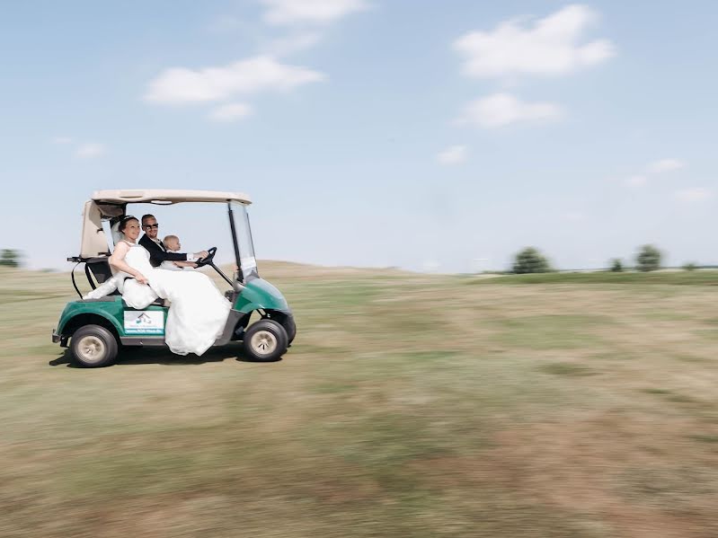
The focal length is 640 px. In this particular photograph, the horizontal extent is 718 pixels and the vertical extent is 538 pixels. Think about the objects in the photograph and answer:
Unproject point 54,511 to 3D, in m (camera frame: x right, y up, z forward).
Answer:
(-1.72, -1.37, 3.60)

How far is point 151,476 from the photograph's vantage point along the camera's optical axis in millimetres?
4057

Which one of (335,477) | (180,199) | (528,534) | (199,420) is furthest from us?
(180,199)

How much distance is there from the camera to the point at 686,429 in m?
4.82

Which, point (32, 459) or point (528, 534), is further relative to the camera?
point (32, 459)

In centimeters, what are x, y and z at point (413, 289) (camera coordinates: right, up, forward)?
(141, -53, 1634)

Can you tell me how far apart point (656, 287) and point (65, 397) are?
40.5 ft

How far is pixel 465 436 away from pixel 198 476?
6.28ft

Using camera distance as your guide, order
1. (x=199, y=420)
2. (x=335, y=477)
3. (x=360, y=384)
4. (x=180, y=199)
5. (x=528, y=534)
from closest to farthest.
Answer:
(x=528, y=534), (x=335, y=477), (x=199, y=420), (x=360, y=384), (x=180, y=199)

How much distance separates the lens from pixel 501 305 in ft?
40.0

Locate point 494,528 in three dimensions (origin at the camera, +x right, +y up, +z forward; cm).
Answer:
(70, -133, 326)

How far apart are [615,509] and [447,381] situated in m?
2.94

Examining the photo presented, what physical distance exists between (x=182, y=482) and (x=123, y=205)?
5.02 m

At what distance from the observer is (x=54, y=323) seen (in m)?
11.3

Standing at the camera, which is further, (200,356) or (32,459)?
(200,356)

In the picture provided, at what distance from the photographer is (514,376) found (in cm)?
653

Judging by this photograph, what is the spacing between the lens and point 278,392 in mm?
6103

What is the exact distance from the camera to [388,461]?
166 inches

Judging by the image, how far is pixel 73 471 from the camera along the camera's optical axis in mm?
4199

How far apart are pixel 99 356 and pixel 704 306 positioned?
386 inches

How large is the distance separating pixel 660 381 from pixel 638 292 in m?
7.66

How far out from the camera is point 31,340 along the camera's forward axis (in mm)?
9557

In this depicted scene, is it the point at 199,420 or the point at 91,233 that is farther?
the point at 91,233
